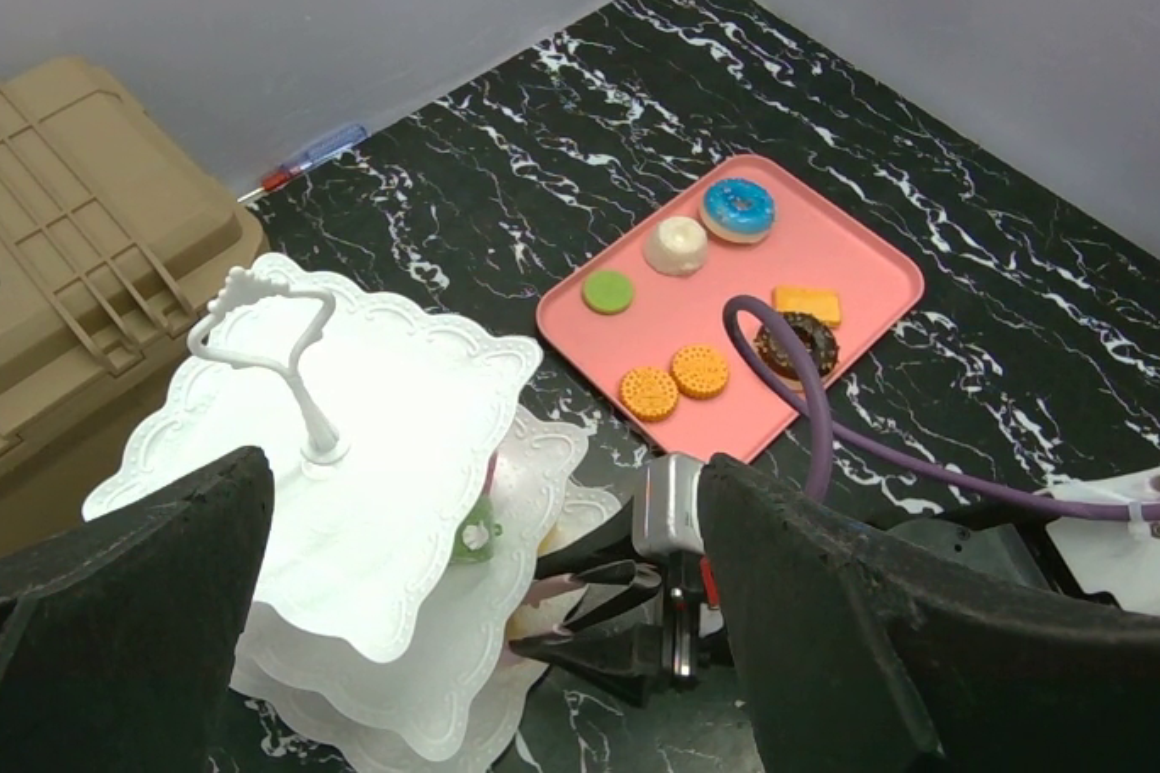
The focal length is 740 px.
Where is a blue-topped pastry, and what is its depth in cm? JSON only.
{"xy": [738, 209], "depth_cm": 67.1}
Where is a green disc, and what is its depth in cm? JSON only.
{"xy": [609, 285], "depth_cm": 65.3}
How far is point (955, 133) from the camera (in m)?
0.755
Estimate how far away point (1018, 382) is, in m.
0.615
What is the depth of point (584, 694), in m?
0.500
